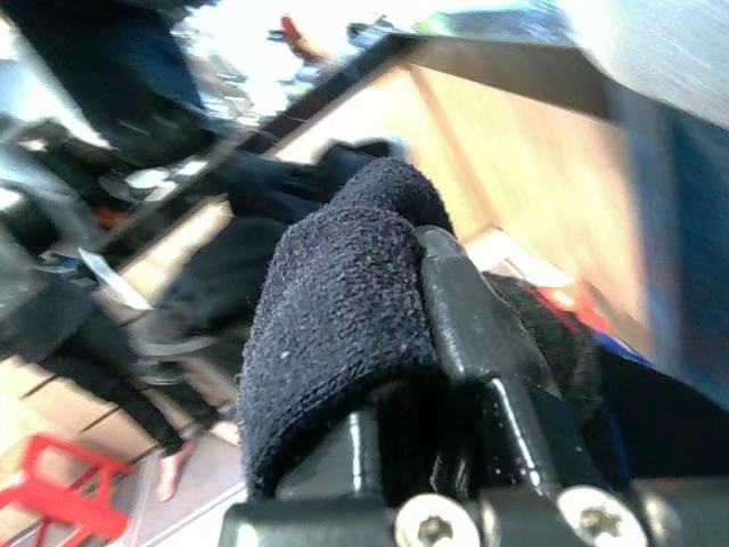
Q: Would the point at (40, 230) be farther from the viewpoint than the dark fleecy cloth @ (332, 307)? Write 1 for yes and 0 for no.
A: 1
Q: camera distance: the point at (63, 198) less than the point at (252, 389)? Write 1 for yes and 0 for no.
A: 0
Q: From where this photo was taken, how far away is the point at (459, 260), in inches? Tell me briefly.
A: Depth: 3 in.
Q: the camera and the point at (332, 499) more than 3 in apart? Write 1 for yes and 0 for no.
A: 0
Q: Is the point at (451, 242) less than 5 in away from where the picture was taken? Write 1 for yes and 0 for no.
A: 1
